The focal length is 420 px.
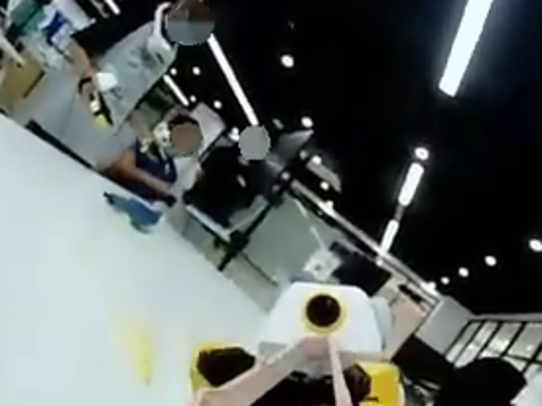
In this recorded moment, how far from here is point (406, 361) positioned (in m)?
3.204

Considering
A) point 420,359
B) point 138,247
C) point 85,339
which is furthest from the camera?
point 420,359

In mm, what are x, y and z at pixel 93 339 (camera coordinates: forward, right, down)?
(516, -249, 183)

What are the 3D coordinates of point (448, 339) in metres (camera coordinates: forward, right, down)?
(5.351, 2.485, 1.974)

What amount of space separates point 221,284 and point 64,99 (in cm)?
92.9

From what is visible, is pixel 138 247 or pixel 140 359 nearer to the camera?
pixel 140 359

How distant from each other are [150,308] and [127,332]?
0.177 meters

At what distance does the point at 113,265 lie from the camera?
0.849 metres

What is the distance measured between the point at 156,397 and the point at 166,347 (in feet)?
0.592

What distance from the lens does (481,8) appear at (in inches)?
69.50

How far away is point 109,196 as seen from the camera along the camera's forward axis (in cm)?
136.0

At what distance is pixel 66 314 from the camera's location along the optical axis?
0.517m

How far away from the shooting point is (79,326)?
1.704 ft

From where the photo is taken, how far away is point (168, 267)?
1225 mm

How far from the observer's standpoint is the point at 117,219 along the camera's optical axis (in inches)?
48.33

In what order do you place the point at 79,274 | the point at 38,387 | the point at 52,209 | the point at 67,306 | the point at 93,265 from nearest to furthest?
the point at 38,387 → the point at 67,306 → the point at 79,274 → the point at 93,265 → the point at 52,209

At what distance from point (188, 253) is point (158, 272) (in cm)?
57.2

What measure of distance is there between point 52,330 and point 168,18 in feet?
4.254

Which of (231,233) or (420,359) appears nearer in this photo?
(231,233)

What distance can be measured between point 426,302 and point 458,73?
4009 mm

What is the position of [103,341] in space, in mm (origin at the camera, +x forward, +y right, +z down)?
(534, -241, 191)

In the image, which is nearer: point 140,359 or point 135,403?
point 135,403

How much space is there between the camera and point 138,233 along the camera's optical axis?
1.287 meters
